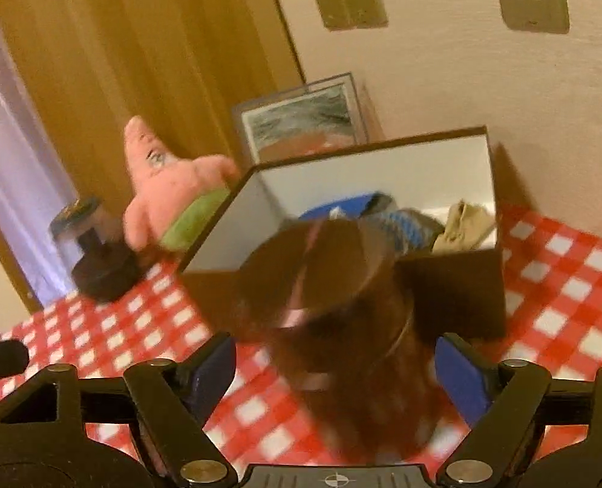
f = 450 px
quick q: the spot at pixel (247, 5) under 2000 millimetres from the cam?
Yes
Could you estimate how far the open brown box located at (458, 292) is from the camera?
384 millimetres
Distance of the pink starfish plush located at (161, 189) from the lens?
701 millimetres
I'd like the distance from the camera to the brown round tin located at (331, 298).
255 millimetres
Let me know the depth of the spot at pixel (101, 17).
659 millimetres
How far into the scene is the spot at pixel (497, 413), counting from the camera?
77 millimetres
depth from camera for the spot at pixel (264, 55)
837 millimetres
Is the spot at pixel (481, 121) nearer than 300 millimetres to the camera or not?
No
